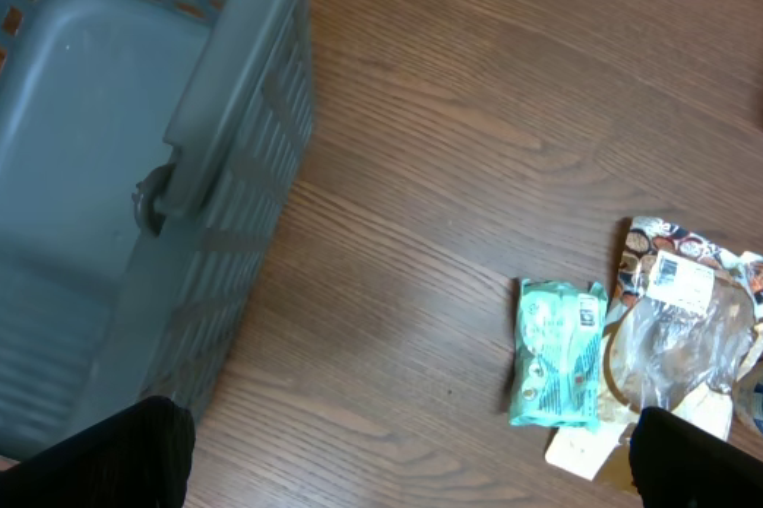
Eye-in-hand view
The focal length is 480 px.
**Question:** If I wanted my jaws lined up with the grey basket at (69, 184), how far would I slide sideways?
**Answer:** left by 269 mm

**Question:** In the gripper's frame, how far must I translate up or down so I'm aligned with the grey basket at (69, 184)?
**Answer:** down by 40 mm

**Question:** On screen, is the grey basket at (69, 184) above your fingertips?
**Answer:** yes

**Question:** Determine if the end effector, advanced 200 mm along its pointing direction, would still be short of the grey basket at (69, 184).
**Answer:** yes

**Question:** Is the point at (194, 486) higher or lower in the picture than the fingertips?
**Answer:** lower

